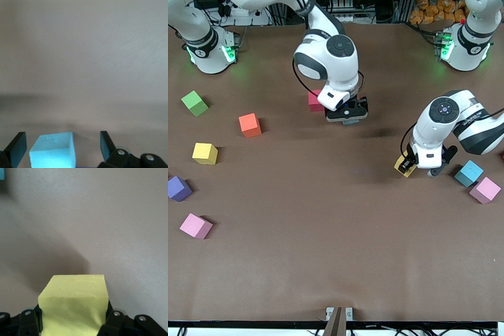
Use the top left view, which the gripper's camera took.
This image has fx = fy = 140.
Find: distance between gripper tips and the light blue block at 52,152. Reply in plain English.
Distance from the fingertips to the light blue block at 52,152: 0.055 m.
